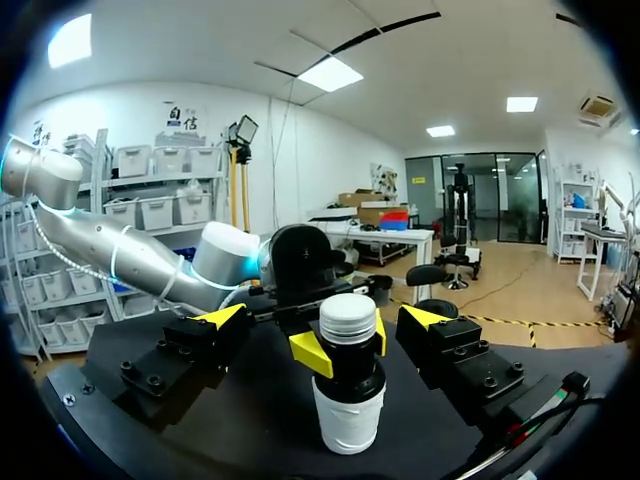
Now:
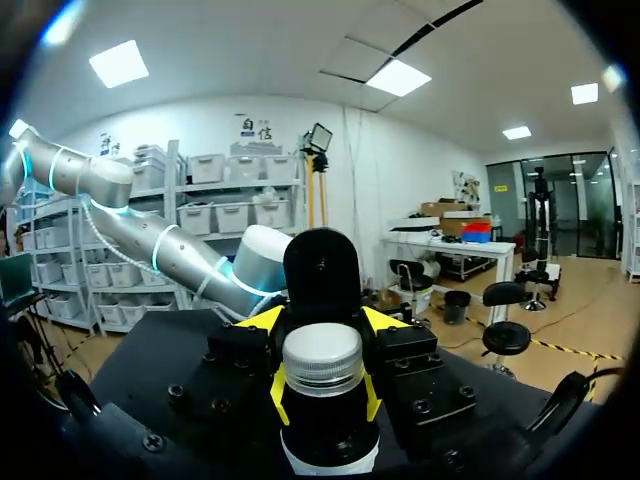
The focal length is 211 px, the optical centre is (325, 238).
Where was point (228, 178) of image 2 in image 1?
[152, 171]
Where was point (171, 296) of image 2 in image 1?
[103, 304]
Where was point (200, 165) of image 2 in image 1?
[127, 157]
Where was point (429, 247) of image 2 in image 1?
[348, 236]
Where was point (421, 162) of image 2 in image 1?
[340, 155]
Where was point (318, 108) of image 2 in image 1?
[245, 98]
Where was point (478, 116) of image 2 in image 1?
[403, 114]
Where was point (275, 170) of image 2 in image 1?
[199, 162]
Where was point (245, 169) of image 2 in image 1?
[170, 161]
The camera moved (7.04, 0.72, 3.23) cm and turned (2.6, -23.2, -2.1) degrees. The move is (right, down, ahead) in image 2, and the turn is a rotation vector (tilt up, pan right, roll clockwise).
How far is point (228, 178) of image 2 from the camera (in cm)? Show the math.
In image 1: (152, 171)
Lens distortion: too large to triangulate
Depth ~ 163.0 cm
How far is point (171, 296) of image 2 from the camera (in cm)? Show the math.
In image 1: (103, 304)
Lens distortion: too large to triangulate
Depth ~ 139.7 cm
